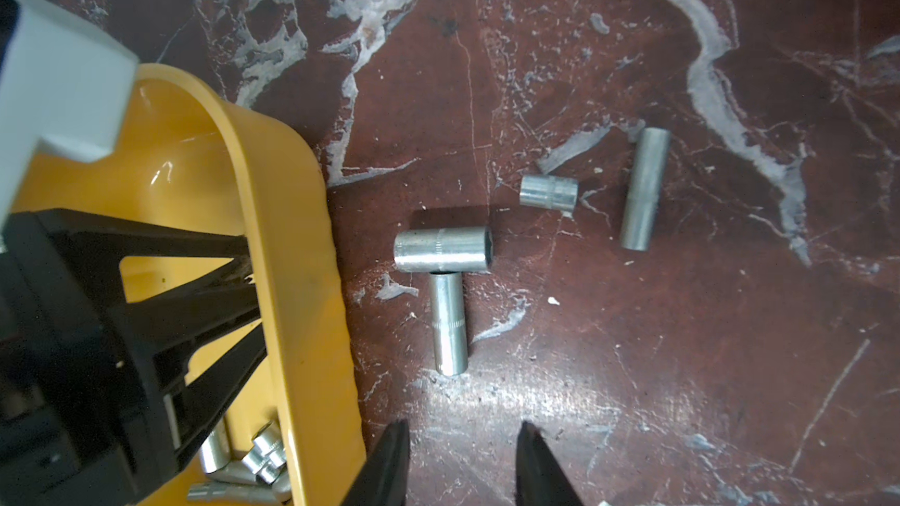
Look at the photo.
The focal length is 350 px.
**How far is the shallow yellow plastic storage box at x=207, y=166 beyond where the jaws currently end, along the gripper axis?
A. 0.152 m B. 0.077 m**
A.

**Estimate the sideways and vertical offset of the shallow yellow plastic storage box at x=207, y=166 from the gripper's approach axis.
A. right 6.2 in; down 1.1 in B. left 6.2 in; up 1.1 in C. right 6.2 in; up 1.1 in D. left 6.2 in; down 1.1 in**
B.

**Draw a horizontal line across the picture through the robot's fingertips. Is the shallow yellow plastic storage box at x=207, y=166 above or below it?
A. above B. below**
A.

